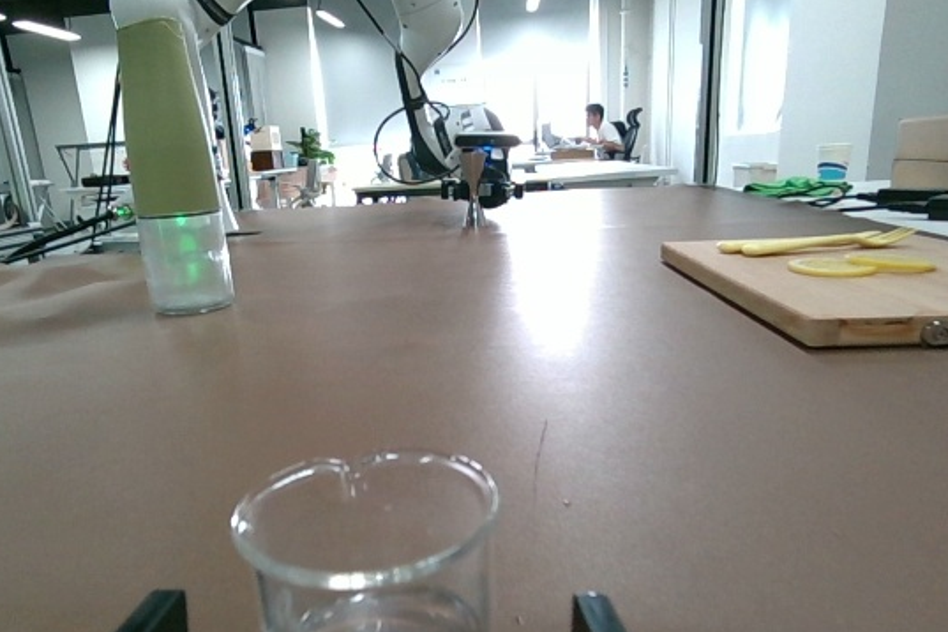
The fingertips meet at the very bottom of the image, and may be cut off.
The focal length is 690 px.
To point right at the wooden cutting board at column 880, row 308, I need to shift 276 mm right and 62 mm up.
Along where the gripper points, the separation between its tips and the wooden cutting board at column 880, row 308 is 241 mm.
